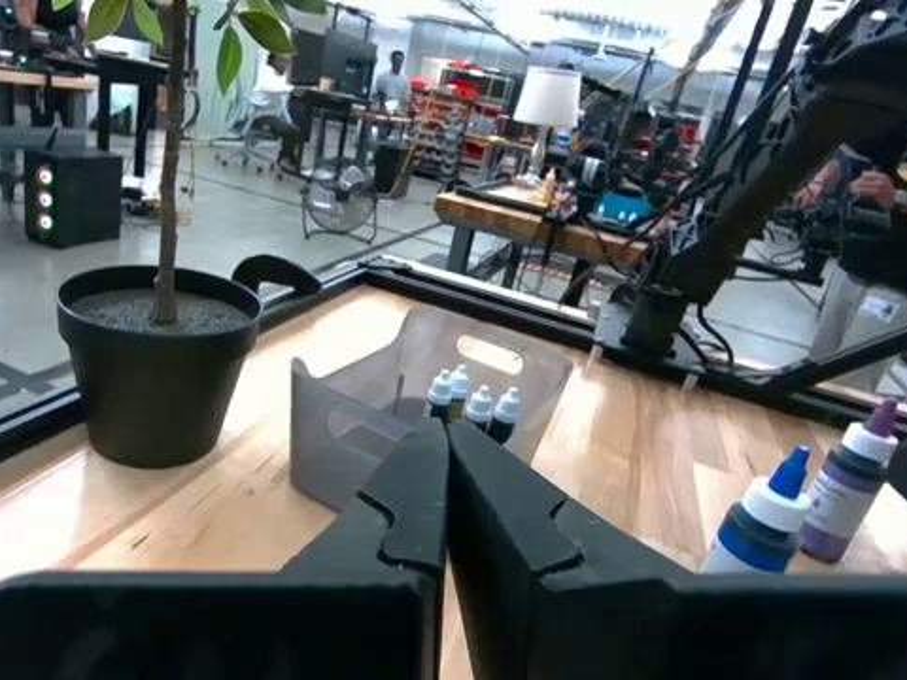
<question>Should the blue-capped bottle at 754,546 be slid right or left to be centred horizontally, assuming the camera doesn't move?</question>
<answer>Left</answer>
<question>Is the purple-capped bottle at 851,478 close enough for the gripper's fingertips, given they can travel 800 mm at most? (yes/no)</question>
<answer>Yes</answer>
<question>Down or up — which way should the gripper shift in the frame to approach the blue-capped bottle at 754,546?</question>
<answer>Down</answer>
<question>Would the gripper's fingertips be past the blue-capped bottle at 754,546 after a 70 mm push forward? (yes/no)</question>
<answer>No</answer>
